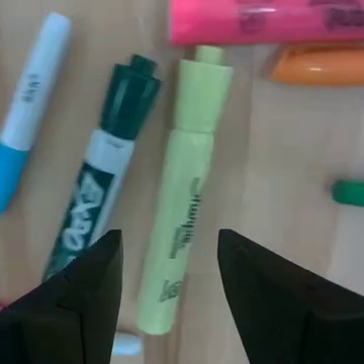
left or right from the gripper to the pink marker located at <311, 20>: right
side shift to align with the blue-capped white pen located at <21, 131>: 5.5 cm left
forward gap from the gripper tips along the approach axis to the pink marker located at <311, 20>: 1.8 cm
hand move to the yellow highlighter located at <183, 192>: 0.6 cm right; 0.9 cm up; 1.9 cm forward
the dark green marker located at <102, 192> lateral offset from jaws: 2.4 cm left
